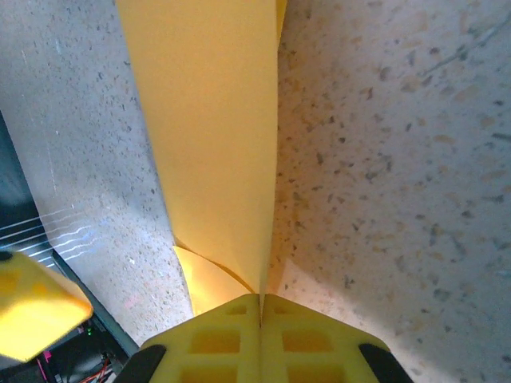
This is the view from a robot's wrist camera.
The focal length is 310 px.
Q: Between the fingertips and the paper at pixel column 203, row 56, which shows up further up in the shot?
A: the paper at pixel column 203, row 56
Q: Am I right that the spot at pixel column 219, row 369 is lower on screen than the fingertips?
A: yes
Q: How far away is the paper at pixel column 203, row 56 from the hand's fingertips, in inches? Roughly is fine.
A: 3 inches
